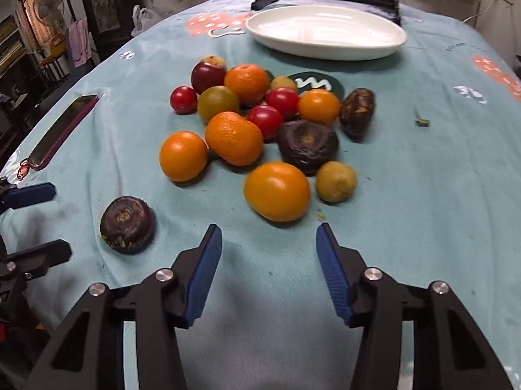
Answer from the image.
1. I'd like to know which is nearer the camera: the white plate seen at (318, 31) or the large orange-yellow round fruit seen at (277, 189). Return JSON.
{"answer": "large orange-yellow round fruit"}
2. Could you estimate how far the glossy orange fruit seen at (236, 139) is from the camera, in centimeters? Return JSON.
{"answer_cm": 16.2}
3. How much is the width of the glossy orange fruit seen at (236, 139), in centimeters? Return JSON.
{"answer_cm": 4.5}
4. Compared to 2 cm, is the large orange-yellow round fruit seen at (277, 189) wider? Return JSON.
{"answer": true}
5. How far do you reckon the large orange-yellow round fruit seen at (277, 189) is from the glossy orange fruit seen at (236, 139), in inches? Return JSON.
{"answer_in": 2.0}
